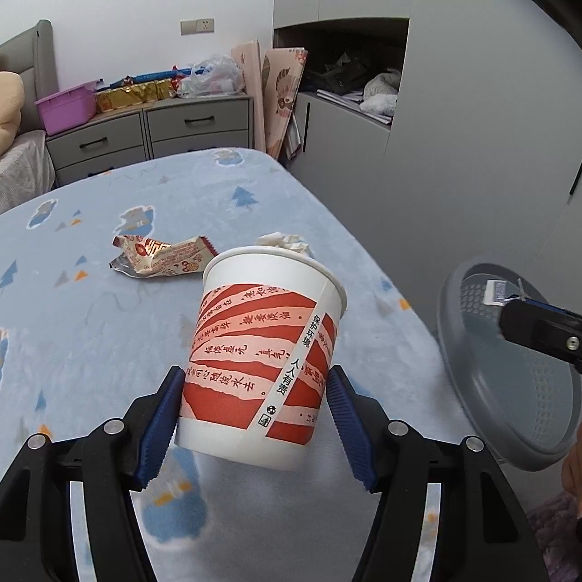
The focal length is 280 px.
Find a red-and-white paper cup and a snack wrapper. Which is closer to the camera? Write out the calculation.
Red-and-white paper cup: at (263, 353), depth ≈ 9.3 cm
Snack wrapper: at (164, 258), depth ≈ 24.1 cm
Compare the depths: 9.3 < 24.1
Closer: red-and-white paper cup
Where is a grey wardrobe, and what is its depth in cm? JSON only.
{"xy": [458, 136], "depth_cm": 39.1}
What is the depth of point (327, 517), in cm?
13.6
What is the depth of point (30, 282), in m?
0.26
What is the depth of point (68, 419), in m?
0.17
